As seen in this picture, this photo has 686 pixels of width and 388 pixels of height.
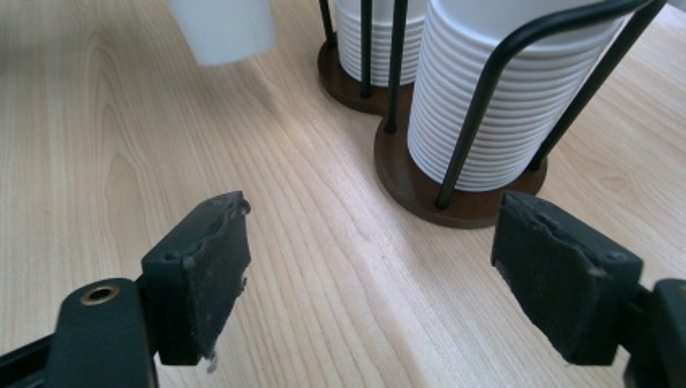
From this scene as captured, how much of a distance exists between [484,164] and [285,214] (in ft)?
0.393

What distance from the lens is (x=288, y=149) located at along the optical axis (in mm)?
248

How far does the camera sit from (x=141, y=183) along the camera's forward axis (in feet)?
0.792

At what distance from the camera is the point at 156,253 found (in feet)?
0.218

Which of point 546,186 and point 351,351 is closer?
point 351,351

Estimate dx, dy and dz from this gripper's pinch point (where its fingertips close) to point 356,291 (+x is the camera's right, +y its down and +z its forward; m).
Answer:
(-0.001, 0.047, 0.080)

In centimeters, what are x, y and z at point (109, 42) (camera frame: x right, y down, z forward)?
(-22.2, -14.4, 33.3)

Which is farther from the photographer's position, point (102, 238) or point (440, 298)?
point (102, 238)

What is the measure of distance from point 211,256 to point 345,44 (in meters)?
0.216

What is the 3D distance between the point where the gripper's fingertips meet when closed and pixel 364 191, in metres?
0.114

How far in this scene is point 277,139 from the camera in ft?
0.833

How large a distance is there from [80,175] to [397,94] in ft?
0.747

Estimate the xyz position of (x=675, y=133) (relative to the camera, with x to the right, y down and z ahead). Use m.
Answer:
(0.224, -0.040, 0.235)

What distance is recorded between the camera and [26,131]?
0.906 ft

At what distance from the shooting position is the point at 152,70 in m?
0.306

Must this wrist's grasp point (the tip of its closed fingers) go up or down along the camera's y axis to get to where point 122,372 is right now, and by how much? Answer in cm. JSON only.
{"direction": "down", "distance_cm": 1.8}

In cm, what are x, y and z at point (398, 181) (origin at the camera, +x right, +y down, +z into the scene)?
(3.5, -0.7, 21.5)

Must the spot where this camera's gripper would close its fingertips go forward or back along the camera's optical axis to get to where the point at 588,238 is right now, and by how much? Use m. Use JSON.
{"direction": "back", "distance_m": 0.042}

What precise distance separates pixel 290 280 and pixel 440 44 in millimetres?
142

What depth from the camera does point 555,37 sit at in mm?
126

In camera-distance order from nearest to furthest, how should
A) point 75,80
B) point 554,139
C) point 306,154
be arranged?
point 554,139, point 306,154, point 75,80

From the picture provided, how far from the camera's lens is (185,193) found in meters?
0.235

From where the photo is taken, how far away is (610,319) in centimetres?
6.5

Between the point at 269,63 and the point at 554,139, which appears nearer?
the point at 554,139

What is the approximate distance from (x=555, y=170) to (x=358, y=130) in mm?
132

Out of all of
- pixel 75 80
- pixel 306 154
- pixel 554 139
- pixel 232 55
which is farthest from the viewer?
pixel 75 80

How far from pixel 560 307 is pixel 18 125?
37.7 centimetres
